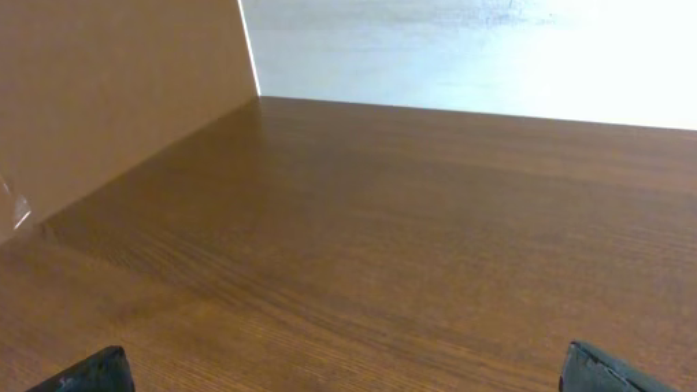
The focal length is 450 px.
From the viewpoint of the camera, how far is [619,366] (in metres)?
0.077

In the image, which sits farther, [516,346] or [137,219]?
[137,219]

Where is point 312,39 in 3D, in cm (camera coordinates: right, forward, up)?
(-5.5, 69.4, 24.1)

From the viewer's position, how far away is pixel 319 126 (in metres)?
0.647

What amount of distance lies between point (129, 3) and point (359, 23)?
0.304 meters

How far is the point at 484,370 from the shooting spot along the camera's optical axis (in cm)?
27.0

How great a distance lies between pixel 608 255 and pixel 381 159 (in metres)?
0.266

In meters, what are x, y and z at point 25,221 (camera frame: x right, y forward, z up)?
(-0.363, 0.497, -0.029)

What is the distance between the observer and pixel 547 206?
412 millimetres

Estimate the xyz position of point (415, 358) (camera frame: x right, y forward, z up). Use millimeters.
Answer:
(44, 284, -105)

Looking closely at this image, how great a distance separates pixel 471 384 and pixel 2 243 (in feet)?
1.641

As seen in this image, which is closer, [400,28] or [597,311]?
[597,311]

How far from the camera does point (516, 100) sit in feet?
1.928

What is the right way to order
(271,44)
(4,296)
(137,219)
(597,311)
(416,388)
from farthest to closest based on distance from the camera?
(271,44) → (137,219) → (4,296) → (597,311) → (416,388)

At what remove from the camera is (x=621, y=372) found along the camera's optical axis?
0.076 m

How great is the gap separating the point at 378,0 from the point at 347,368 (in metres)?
0.501

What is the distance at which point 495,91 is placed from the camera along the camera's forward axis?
59.6 cm

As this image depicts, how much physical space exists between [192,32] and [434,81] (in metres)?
0.366

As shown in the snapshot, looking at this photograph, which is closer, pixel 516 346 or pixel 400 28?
pixel 516 346

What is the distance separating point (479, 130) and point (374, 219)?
0.229m

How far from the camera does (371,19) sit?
24.86 inches

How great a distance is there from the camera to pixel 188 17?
0.660 metres

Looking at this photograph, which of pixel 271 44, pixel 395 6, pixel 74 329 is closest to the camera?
pixel 74 329
